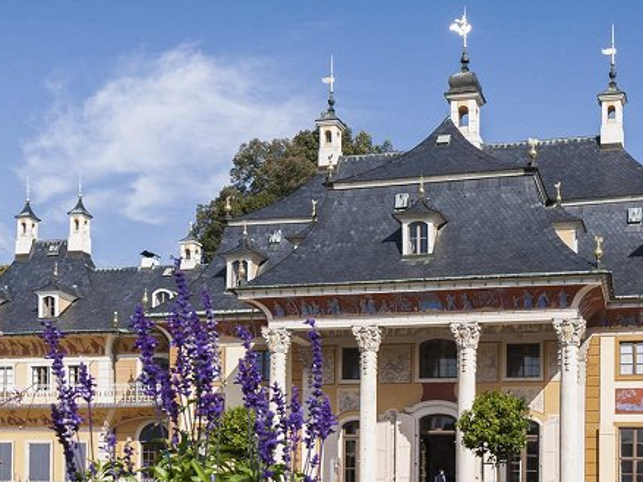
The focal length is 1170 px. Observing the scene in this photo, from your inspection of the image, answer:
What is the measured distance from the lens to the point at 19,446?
4670cm

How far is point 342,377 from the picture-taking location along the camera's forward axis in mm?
38971

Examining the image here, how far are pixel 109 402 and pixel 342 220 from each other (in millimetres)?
12300

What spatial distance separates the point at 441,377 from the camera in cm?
3779

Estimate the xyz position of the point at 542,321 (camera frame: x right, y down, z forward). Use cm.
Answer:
(654, 238, 3438)

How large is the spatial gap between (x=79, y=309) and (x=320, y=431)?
38.5 m

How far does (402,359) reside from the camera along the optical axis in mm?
38264

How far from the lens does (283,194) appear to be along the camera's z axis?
194 ft

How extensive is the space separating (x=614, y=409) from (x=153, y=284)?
20.6 meters

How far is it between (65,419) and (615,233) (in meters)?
30.8

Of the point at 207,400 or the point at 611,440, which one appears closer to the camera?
the point at 207,400

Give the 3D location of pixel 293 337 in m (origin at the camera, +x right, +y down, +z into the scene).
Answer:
(-0.91, 3.17, 38.44)

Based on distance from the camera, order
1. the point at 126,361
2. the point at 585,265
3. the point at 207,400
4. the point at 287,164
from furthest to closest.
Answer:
the point at 287,164 → the point at 126,361 → the point at 585,265 → the point at 207,400

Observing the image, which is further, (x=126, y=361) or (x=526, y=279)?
(x=126, y=361)

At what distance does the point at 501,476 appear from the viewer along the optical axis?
36437 millimetres

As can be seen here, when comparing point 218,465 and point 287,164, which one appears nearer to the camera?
point 218,465

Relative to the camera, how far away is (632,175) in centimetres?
4067

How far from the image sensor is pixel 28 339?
47353mm

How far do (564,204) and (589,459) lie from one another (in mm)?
9190

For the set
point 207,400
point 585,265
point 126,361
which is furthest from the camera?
point 126,361

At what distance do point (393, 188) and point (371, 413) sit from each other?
8144mm

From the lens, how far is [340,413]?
38.7m

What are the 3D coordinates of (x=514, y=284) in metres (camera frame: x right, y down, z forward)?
(5.68, 1.29, 34.22)
